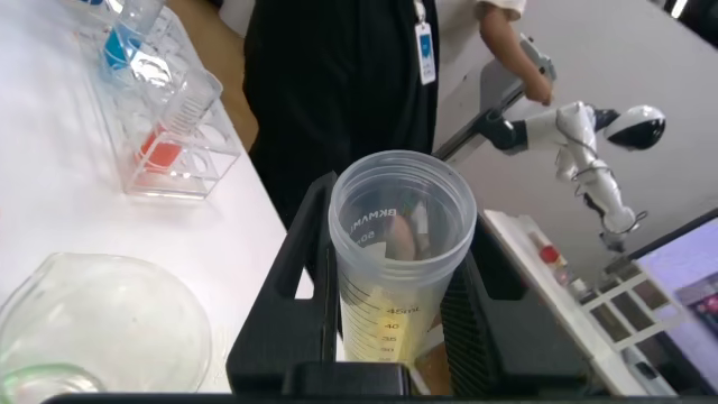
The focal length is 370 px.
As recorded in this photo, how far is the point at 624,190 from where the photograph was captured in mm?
2522

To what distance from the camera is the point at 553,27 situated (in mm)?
2715

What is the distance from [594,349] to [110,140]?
143.5 centimetres

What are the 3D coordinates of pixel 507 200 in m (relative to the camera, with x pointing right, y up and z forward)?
(1.269, 0.047, 3.040)

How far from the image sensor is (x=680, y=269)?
207.9 cm

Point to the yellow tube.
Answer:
(401,264)

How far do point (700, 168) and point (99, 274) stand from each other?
3.191m

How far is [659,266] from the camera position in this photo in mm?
2129

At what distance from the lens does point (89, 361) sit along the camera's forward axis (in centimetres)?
22.2

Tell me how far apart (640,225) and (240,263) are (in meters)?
2.959

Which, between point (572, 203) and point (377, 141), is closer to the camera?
point (377, 141)

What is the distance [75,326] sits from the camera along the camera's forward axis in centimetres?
23.0

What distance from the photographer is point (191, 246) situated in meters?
0.332

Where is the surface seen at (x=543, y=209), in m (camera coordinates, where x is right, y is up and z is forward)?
(1.500, -0.027, 2.899)

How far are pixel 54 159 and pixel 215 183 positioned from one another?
0.144m

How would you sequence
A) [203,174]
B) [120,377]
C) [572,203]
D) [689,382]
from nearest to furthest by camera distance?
[120,377] → [203,174] → [689,382] → [572,203]

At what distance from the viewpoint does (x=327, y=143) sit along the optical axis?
61.2 centimetres

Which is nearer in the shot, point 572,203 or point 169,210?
point 169,210
